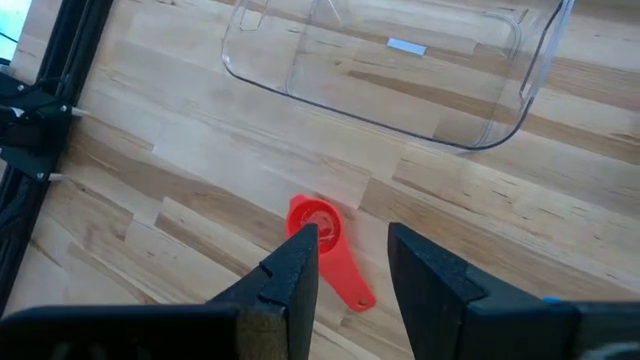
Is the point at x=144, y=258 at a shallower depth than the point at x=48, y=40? Yes
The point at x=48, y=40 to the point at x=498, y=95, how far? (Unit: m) Approx. 0.675 m
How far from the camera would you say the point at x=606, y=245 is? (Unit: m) Approx. 0.281 m
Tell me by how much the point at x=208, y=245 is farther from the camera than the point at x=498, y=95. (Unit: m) Approx. 0.093 m
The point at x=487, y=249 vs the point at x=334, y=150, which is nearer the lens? The point at x=487, y=249
